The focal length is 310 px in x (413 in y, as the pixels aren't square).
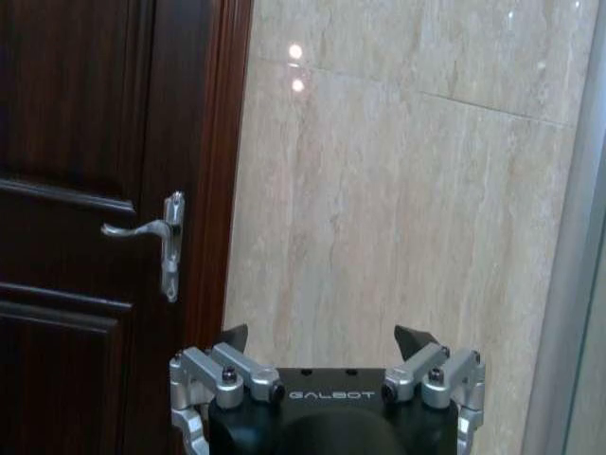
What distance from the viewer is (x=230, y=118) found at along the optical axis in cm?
43.2

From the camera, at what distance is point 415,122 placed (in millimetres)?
465

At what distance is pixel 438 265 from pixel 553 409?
24.5cm

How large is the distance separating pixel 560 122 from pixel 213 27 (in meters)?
0.537

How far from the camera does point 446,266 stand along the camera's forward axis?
19.09 inches

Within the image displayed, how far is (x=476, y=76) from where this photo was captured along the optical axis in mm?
464

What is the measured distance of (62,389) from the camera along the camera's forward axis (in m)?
0.577

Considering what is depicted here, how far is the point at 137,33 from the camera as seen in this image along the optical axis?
1.749 ft

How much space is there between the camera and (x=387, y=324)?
488 millimetres

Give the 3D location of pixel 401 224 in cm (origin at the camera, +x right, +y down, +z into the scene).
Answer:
(14.8, -0.9, 47.6)

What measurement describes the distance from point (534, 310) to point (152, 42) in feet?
2.403

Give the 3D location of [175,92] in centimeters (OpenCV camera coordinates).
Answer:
(-23.3, -18.5, 54.2)

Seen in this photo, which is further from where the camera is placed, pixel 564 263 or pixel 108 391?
pixel 108 391

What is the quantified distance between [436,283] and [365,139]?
0.671ft

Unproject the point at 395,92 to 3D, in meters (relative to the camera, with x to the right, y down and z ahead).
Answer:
(0.134, -0.157, 0.461)

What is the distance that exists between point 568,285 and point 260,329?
48.0 cm

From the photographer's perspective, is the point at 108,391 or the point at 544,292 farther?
the point at 108,391

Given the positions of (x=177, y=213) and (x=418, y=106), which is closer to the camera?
(x=418, y=106)

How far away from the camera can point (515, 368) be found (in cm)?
50.4

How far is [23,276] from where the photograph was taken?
1.833 feet

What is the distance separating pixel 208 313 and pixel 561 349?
0.544 metres
